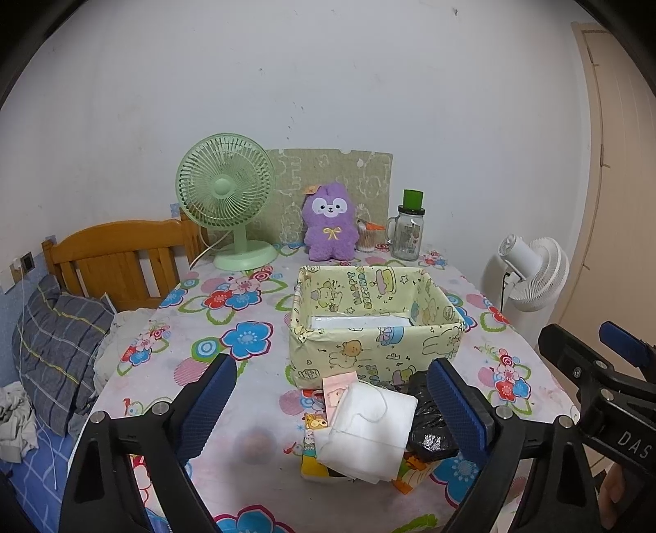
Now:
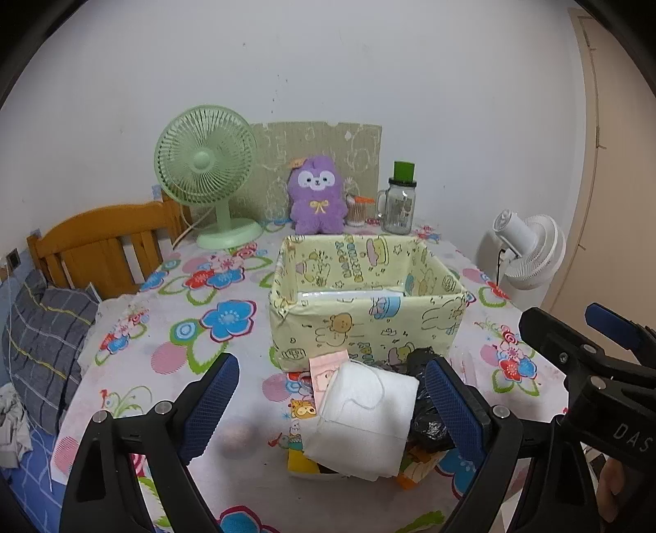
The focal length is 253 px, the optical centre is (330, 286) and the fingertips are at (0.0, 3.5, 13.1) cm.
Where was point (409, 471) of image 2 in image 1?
[407, 477]
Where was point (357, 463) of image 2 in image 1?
[362, 468]
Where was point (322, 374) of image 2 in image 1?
[333, 392]
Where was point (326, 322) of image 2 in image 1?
[339, 348]
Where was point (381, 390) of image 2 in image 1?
[384, 407]
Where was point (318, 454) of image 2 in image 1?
[328, 459]
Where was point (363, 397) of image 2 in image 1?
[368, 412]
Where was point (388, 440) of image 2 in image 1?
[389, 448]
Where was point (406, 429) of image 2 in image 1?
[404, 440]
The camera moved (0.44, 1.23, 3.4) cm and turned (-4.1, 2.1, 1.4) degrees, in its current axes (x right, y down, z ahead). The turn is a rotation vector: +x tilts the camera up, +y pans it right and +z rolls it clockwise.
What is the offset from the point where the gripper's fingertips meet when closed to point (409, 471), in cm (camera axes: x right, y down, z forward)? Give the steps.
Same point in image 1: (407, 477)
Lens distortion: too large to triangulate
Depth by eye ≈ 15.1 cm
Right of the camera ≈ 6.1 cm
Down from the camera ≈ 14.4 cm
From the fingertips = (right, down, depth) − fingertips = (6.1, 14.4, 15.1) − (0.0, 3.5, 13.1) = (6.1, 10.9, 2.0) cm
Between the fingers? no
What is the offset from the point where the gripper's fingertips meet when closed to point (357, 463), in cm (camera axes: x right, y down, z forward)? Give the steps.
Same point in image 1: (362, 468)
Lens distortion: too large to triangulate
Depth by eye ≈ 14.3 cm
Right of the camera ≈ 1.9 cm
Down from the camera ≈ 12.2 cm
From the fingertips = (right, down, depth) − fingertips = (1.9, 12.2, 14.3) − (0.0, 3.5, 13.1) = (1.9, 8.7, 1.2) cm
Between the fingers? no
